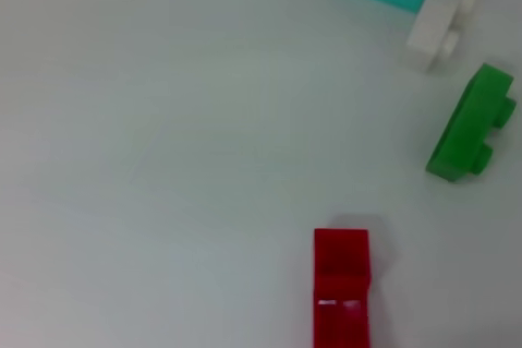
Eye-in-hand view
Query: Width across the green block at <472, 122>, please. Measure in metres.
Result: In reality, the green block at <472, 122> is 0.012 metres wide.
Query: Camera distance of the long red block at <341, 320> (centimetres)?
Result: The depth of the long red block at <341, 320> is 18.2 centimetres.
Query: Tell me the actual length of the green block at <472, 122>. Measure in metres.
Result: Measured end to end, the green block at <472, 122> is approximately 0.034 metres.
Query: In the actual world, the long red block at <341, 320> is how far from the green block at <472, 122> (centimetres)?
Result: As the crow flies, the long red block at <341, 320> to the green block at <472, 122> is 6.7 centimetres.
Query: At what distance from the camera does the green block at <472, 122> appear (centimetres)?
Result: Along the camera's viewing axis, the green block at <472, 122> is 19.0 centimetres out.
